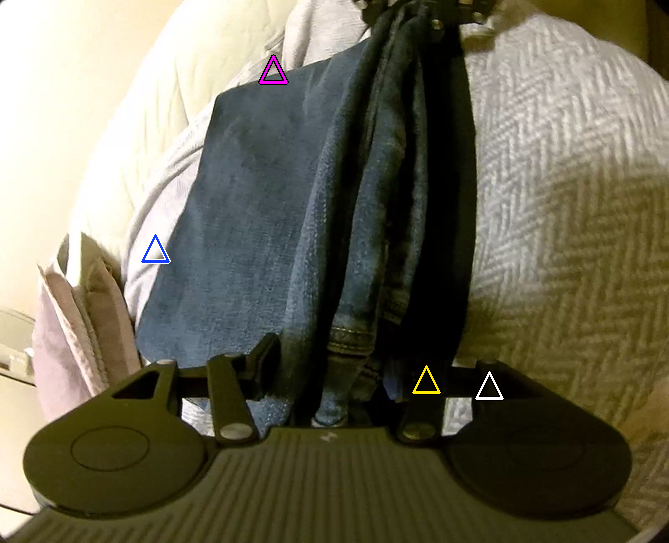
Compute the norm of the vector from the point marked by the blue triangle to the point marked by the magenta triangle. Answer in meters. 0.293 metres.
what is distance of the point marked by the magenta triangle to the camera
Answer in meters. 0.304 metres.
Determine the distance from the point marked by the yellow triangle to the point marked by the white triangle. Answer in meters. 0.019 metres.
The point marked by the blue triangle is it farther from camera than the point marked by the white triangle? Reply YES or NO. YES.
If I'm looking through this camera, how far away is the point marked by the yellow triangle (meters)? 0.084 metres.
